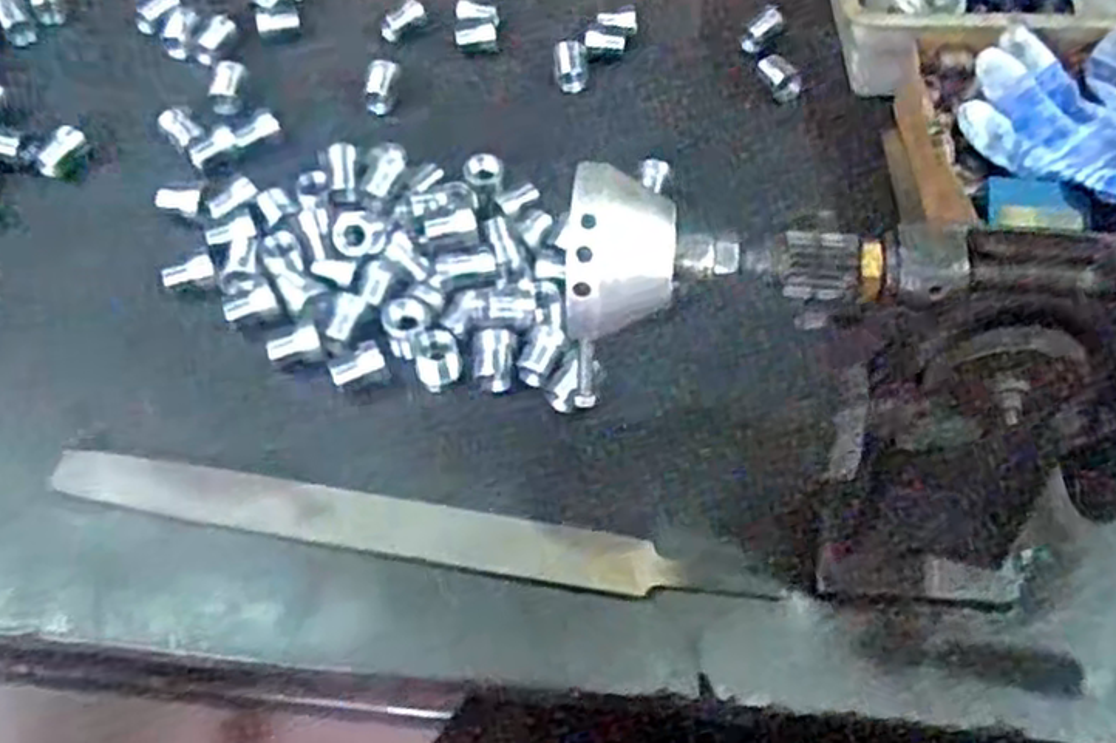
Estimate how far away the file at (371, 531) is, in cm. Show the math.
Endpoints: (54, 472), (782, 590)
Physical size ≈ 30.4 cm
Apparent size = sqrt((782 - 54)^2 + (590 - 472)^2) = 738 px
Focal length ≈ 1040 px
Distance from the camera = focal length * physical size / apparent size = 1040 * 30.4 / 738 = 42.8 cm
